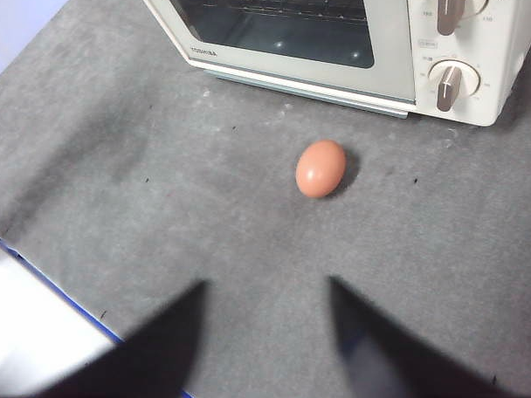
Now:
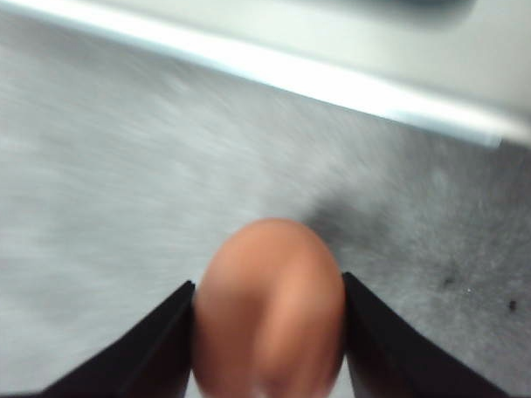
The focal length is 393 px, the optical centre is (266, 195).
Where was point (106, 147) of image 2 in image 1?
[257, 129]
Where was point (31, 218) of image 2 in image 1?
[223, 155]
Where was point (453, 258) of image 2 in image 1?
[393, 165]
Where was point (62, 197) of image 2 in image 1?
[236, 147]
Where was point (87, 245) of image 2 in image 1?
[244, 164]
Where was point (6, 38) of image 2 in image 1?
[221, 90]
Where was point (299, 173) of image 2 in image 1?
[335, 136]
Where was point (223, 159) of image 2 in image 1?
[304, 132]
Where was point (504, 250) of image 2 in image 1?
[414, 162]
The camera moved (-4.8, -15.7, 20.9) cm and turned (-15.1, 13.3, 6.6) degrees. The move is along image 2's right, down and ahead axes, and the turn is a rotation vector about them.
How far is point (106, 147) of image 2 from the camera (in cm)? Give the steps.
Match in image 1: (257, 129)
Lens distortion: small
With the camera's turn undone = (257, 129) rotated by (15.1, -13.3, -6.6) degrees = (143, 17)
Parallax in y = 17 - 147 = -130 px
Pixels from centre = 17 - 195 = -178 px
Depth = (focal length × move down - pixels from centre × move ahead) / parallax = (393 × (-15.7) - (-178) × 20.9) / (-130) = (-6170.1 - (-3720.2)) / (-130) = -2449.9 / (-130) = 18.8 cm
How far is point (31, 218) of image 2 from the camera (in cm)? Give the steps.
Match in image 1: (223, 155)
Lens distortion: small
With the camera's turn undone = (223, 155) rotated by (15.1, -13.3, -6.6) degrees = (108, 51)
Parallax in y = 51 - 218 = -167 px
Pixels from centre = 51 - 195 = -144 px
Depth = (focal length × move down - pixels from centre × move ahead) / parallax = (393 × (-15.7) - (-144) × 20.9) / (-167) = (-6170.1 - (-3009.6)) / (-167) = -3160.5 / (-167) = 18.9 cm
